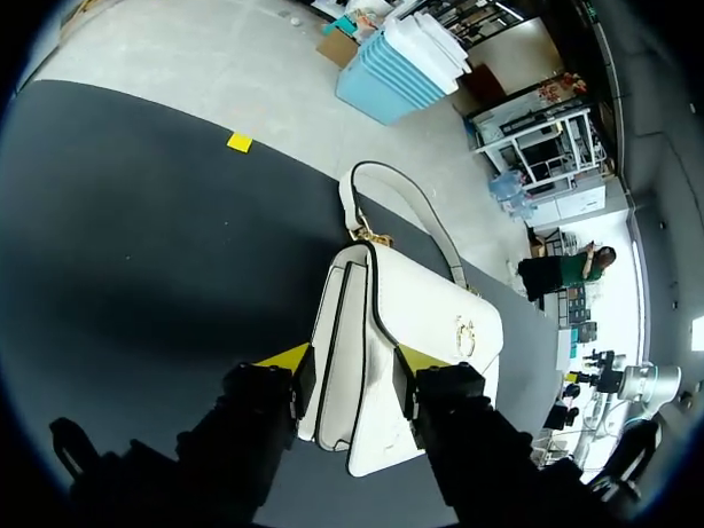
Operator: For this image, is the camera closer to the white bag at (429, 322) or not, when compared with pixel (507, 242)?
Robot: yes
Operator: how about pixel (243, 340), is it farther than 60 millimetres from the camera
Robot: yes
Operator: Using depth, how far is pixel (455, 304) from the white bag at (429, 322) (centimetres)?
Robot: 3.8
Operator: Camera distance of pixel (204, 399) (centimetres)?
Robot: 10.4
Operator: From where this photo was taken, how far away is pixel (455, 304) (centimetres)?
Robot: 16.4
